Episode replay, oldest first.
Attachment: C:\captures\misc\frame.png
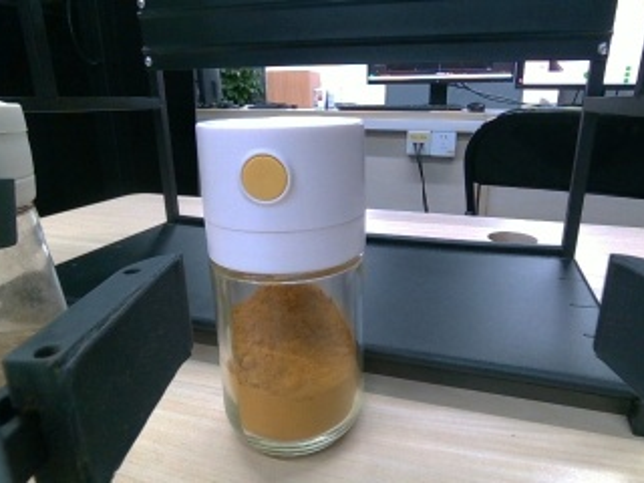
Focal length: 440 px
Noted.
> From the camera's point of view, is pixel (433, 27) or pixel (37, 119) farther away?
pixel (37, 119)
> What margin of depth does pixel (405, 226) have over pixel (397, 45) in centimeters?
18.5
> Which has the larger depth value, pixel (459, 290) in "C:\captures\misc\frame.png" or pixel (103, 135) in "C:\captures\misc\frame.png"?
pixel (103, 135) in "C:\captures\misc\frame.png"
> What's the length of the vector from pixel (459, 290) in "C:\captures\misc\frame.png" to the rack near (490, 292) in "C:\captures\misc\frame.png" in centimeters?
2.1
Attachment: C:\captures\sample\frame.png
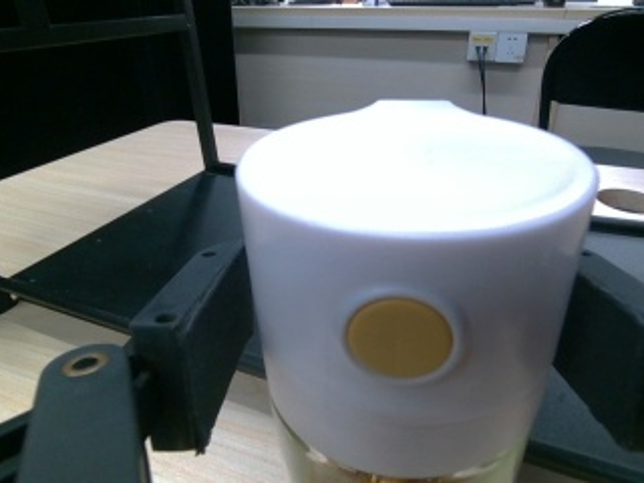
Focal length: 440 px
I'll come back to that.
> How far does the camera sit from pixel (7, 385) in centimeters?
24.6
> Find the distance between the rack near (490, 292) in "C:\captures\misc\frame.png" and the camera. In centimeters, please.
29.9
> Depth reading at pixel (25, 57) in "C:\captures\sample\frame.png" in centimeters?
120.7
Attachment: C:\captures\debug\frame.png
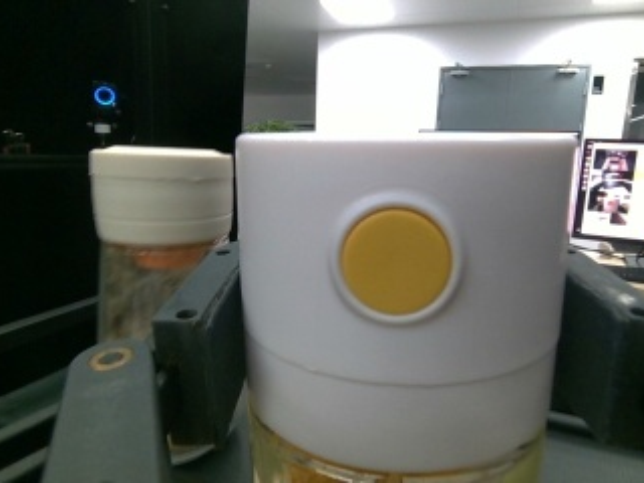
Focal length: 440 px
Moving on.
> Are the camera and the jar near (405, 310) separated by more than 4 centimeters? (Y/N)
Y
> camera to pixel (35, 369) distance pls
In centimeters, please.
129.5
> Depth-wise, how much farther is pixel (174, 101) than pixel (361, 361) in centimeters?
143.9
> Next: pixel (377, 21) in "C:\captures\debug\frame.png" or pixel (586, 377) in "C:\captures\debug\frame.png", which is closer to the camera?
pixel (586, 377) in "C:\captures\debug\frame.png"
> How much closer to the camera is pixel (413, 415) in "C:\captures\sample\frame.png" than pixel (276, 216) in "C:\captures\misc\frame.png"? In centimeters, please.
7.4
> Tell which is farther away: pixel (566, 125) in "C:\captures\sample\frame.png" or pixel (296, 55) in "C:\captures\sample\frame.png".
pixel (296, 55) in "C:\captures\sample\frame.png"
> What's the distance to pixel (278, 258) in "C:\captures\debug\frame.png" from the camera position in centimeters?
6.6
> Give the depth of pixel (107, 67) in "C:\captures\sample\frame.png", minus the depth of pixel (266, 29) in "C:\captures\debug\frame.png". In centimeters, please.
-271.0
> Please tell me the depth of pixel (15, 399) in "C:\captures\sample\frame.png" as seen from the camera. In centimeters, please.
23.7
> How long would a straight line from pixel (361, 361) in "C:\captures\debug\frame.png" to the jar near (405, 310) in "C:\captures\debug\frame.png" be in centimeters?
1.0
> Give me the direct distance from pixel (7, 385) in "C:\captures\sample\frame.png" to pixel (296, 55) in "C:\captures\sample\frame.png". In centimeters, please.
157.7
